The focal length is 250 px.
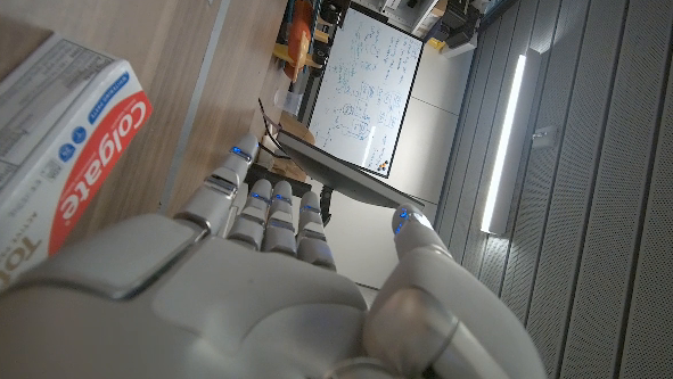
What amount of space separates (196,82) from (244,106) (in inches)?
7.57

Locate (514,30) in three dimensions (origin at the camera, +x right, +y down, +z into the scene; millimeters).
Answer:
(1471, -1222, 2125)

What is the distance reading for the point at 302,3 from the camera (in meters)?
0.667

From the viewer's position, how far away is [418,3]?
7.496ft

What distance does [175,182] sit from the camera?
0.861ft

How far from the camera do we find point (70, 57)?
10.8 cm

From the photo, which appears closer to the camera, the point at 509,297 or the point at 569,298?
the point at 569,298

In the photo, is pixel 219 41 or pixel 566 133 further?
pixel 566 133

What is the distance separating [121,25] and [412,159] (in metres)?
2.435

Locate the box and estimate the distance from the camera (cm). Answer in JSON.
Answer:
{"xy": [42, 151], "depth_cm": 9.3}

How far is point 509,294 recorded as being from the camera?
4.961 feet

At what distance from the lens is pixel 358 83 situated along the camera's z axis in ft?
6.810

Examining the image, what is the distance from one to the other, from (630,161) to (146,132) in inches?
69.81

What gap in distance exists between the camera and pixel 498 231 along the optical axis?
66.06 inches

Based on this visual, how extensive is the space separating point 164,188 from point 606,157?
71.10 inches

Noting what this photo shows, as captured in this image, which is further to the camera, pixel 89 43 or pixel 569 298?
pixel 569 298

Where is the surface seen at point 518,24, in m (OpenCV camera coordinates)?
(1.487, -1.248, 2.095)

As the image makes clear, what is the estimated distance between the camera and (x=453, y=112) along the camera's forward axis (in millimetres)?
2476
